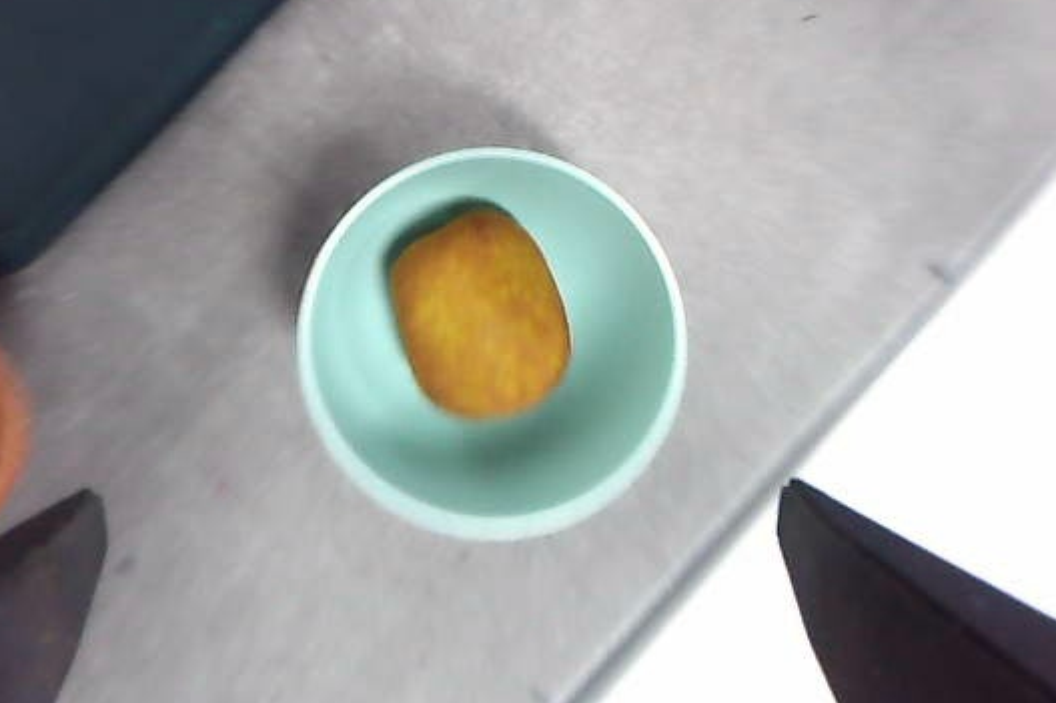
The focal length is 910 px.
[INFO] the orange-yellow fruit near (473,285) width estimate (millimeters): 55
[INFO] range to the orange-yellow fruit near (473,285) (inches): 11.5
